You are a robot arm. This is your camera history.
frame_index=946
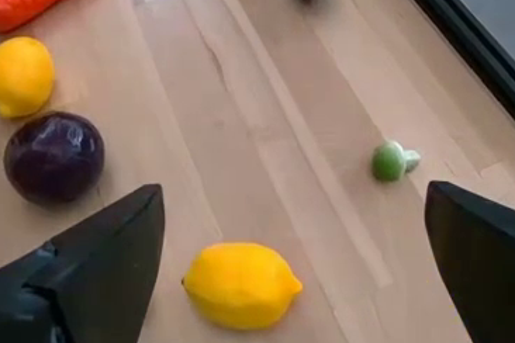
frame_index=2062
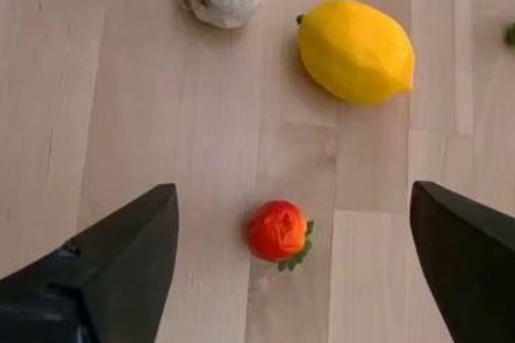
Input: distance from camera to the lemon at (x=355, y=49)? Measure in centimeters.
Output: 23.6 cm
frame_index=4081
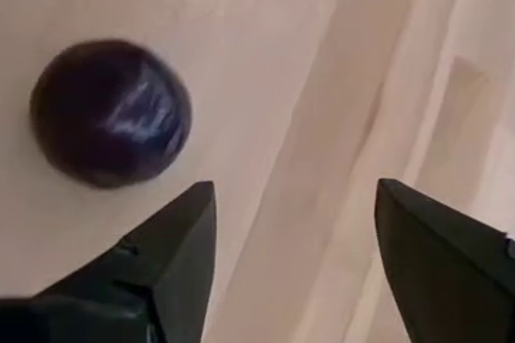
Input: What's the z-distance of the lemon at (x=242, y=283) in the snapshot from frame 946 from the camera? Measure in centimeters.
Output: 26.4 cm
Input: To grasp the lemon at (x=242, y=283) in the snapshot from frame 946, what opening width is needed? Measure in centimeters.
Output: 6.0 cm
